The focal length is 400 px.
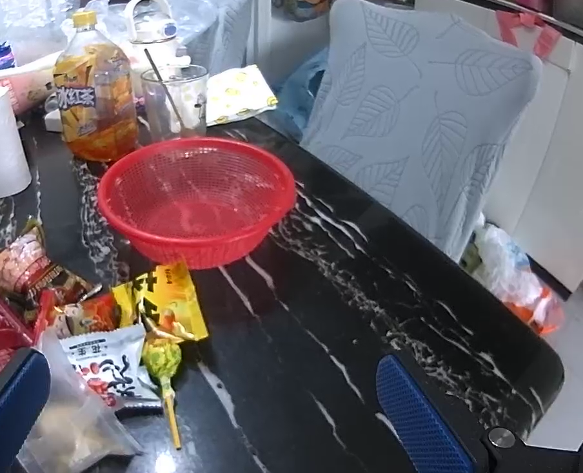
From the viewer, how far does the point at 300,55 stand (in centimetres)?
210.5

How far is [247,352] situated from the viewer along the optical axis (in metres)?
0.281

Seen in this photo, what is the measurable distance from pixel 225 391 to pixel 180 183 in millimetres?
246

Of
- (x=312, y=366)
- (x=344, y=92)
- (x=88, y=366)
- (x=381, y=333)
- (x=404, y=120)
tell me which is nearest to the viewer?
(x=88, y=366)

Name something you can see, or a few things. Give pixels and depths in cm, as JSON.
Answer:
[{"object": "lollipop", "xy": [164, 370], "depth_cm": 24.2}, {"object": "chair", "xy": [422, 138], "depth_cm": 64.3}]

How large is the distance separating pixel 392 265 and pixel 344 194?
122mm

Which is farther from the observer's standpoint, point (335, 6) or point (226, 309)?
point (335, 6)

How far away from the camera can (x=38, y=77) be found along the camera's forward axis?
0.554 m

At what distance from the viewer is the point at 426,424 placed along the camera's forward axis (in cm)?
8.4

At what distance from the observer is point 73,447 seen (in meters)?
0.174

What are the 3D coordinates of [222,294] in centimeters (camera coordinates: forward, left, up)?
(32.3, 5.6, -4.8)

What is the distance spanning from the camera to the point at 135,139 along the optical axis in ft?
1.623

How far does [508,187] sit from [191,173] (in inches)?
61.09

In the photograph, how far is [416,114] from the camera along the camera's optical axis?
64.9 centimetres

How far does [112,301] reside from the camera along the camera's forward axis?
10.77 inches

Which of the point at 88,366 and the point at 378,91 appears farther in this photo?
the point at 378,91

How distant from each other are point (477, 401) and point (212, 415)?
0.645 ft

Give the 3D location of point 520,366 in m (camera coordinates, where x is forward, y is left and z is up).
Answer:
(0.288, -0.202, -0.108)
